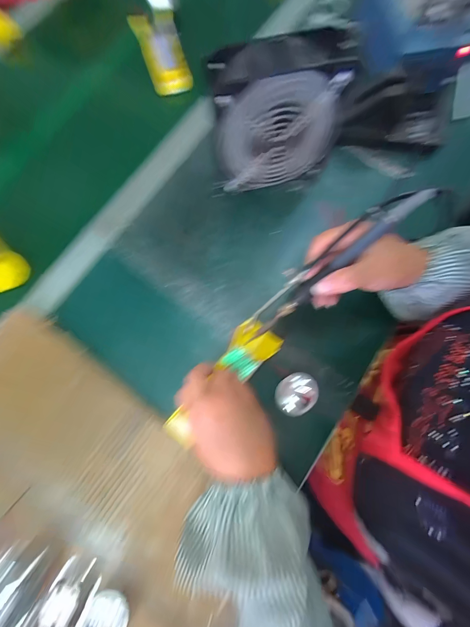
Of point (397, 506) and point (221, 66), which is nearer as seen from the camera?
point (397, 506)

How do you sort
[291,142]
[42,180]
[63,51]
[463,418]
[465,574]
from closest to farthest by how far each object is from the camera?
[465,574]
[463,418]
[291,142]
[63,51]
[42,180]

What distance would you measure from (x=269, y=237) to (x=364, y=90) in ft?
0.786

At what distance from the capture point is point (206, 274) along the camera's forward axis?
1.190 ft

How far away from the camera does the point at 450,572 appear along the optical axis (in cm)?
15.8

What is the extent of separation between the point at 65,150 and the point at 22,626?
1.395 metres

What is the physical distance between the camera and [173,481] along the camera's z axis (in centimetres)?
30.5

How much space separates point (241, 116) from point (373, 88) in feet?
0.736

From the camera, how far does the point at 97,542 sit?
285mm

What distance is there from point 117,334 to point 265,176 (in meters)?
0.300

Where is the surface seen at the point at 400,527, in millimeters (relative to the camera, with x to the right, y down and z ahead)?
(126, 163, 196)

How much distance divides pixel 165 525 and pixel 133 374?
0.582 ft

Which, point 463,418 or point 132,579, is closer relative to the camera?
point 463,418

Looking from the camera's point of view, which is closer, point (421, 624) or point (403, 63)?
point (421, 624)

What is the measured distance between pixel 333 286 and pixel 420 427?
0.138 m

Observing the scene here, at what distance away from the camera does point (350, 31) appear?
16.07 inches

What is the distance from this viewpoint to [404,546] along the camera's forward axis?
191 millimetres

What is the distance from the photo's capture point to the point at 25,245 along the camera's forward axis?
138.0 centimetres

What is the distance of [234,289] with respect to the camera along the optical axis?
0.360 m

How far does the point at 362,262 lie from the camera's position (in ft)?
0.773

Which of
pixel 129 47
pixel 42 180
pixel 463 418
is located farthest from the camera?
pixel 42 180

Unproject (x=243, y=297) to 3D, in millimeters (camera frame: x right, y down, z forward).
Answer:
(11, -22, 358)

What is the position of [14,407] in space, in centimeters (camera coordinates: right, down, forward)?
(-28.4, 12.1, 33.1)
